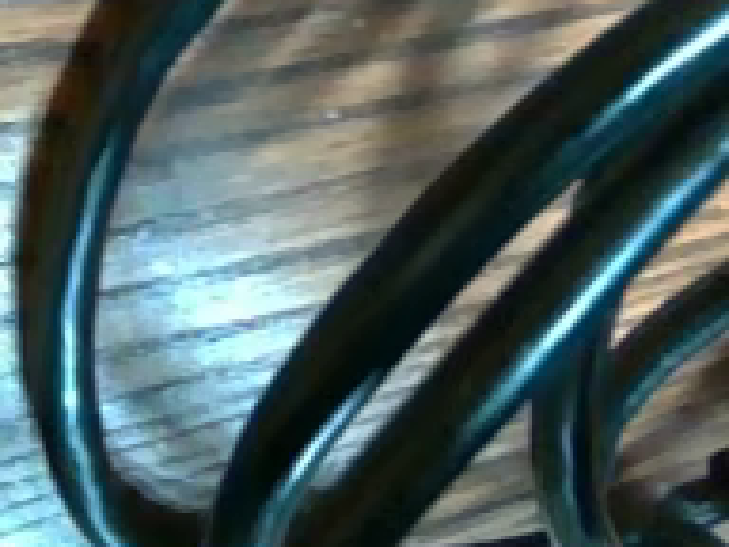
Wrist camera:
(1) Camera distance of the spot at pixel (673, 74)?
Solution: The depth is 6.9 centimeters.
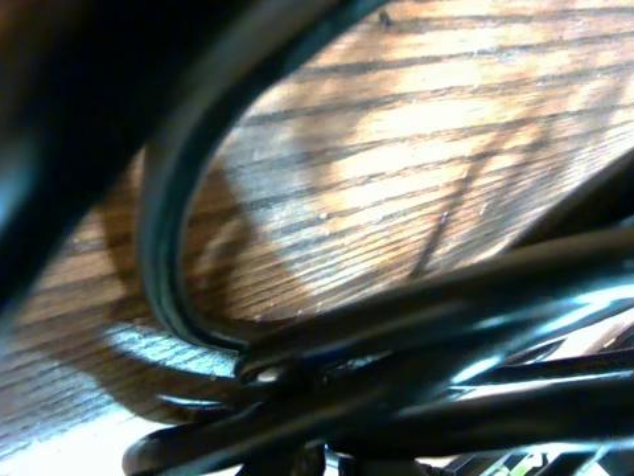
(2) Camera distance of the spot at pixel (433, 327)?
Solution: The depth is 7.6 centimeters.
